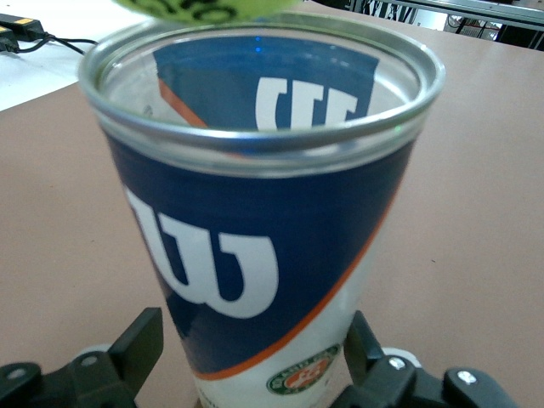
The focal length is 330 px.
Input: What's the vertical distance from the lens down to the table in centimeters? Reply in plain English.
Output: The camera is 23.5 centimetres above the table.
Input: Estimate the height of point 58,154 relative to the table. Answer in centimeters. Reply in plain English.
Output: Relative to the table, the height of point 58,154 is 0.0 centimetres.
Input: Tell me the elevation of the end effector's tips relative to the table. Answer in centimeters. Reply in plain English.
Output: The fingertips are 7.6 centimetres off the table.
